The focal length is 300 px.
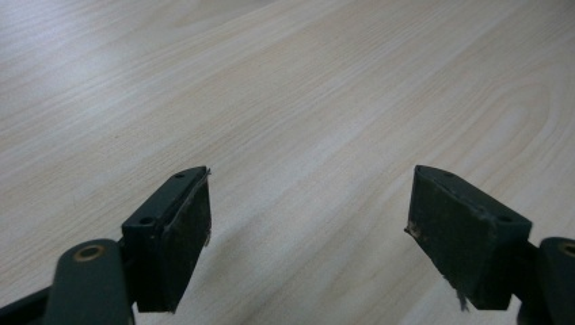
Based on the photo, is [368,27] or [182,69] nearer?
[182,69]

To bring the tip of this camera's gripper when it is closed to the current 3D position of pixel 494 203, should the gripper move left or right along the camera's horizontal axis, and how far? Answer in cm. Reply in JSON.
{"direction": "right", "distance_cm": 3.9}

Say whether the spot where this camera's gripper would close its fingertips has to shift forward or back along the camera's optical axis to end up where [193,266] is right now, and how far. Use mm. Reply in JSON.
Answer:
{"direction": "back", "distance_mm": 33}

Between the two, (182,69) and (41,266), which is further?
(182,69)

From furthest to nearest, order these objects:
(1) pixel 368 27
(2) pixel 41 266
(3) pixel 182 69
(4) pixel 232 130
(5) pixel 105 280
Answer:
(1) pixel 368 27, (3) pixel 182 69, (4) pixel 232 130, (2) pixel 41 266, (5) pixel 105 280

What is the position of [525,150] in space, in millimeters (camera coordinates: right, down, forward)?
(121, -6, 148)

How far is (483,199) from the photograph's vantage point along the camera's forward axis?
0.071 meters

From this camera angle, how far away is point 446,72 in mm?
177

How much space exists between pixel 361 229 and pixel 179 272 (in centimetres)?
7.8

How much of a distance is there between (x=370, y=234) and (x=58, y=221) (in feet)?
0.421

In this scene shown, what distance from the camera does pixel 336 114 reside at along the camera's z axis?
0.509 feet

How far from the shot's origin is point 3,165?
0.431 ft

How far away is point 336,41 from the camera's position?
0.187 meters

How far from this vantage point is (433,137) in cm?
15.0

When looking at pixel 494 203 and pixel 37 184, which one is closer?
pixel 494 203

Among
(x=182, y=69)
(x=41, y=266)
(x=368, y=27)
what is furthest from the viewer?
(x=368, y=27)

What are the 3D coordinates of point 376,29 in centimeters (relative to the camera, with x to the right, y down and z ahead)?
(5.9, -8.9, 19.6)

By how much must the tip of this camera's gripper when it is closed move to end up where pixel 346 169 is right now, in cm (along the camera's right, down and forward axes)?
(1.8, -0.4, 2.4)

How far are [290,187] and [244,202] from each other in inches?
0.84

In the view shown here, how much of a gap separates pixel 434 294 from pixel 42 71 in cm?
22.4

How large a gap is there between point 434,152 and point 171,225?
0.128m

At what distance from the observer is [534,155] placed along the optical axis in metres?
0.147

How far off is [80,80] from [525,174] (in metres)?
0.235

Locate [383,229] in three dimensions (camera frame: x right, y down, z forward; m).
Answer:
(0.040, 0.028, 0.124)

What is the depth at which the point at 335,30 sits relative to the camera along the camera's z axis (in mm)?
193

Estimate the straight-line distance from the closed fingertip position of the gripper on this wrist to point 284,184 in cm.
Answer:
2.2

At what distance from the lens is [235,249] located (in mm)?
117
